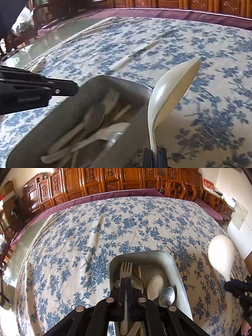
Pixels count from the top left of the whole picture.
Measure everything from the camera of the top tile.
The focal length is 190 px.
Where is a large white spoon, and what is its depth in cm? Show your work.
Location: (174, 91)
Edge pixels: (151, 94), (175, 106)
Size in pixels = √((175 - 151)² + (106 - 94)²) = 27 px
Real size ≈ 1.9 cm
Distance = focal length × real size / size in pixels = 190 × 1.9 / 27 = 13.4 cm
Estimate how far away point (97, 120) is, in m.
0.29
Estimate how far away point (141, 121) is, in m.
0.23
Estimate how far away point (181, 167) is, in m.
0.22
